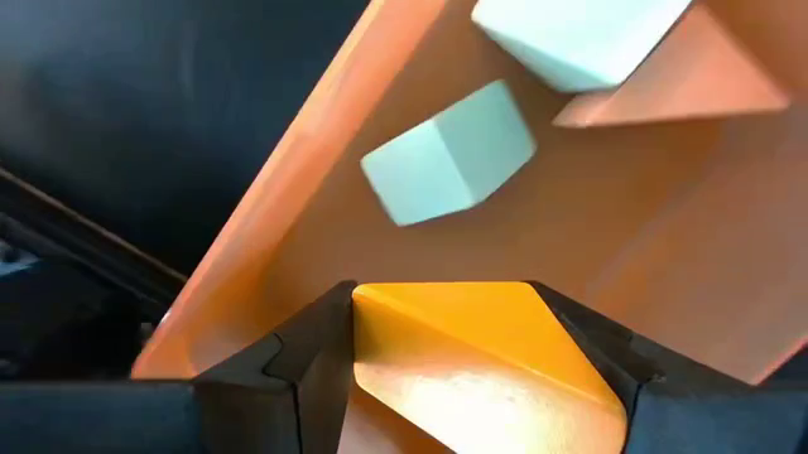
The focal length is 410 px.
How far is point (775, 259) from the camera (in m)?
0.16
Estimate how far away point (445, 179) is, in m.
0.13
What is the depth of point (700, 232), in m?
0.16
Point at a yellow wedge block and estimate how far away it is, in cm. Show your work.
Position in the image: (462, 334)
Edges: (354, 367), (594, 367)
Apparent span = 594 − 354 = 240 px
True span ≈ 4.8 cm
Distance = focal length × true span / apparent span = 410 × 4.8 / 240 = 8.2 cm
